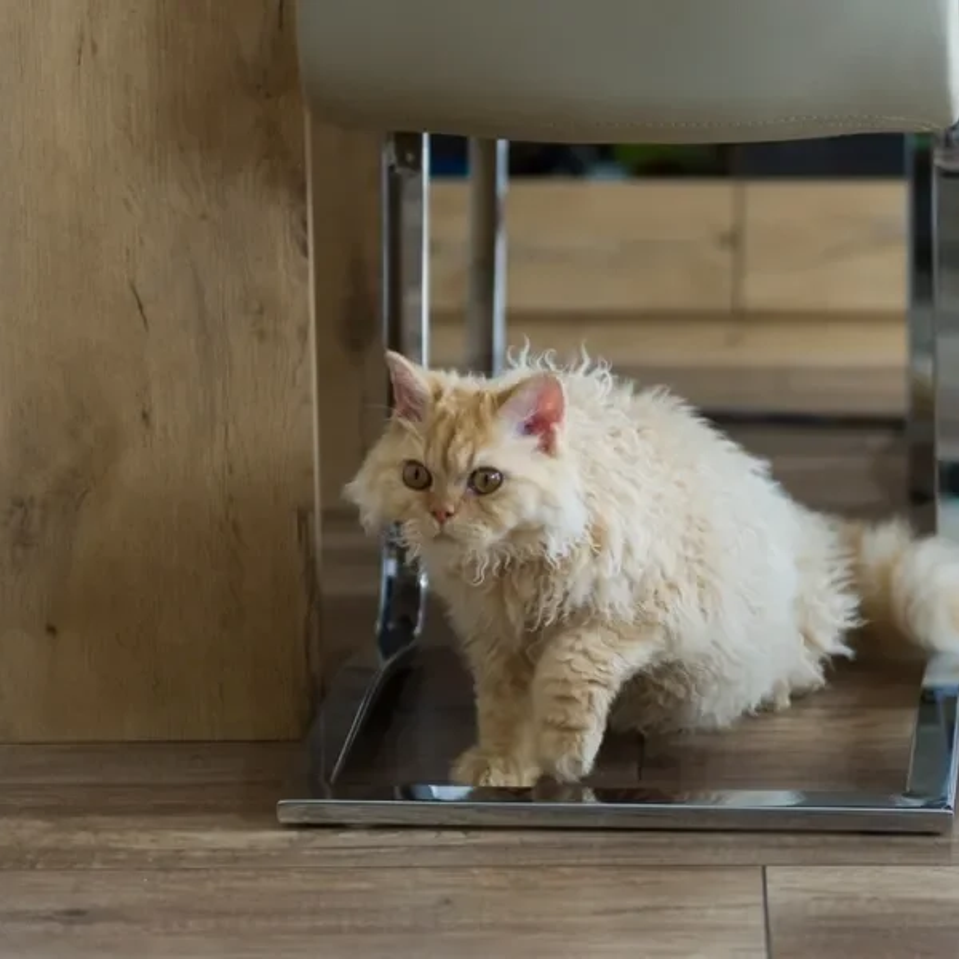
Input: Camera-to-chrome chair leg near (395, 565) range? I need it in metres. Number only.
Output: 1.78
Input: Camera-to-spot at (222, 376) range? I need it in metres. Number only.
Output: 1.58
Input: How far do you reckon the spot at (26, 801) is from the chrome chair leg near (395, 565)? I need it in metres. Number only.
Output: 0.33
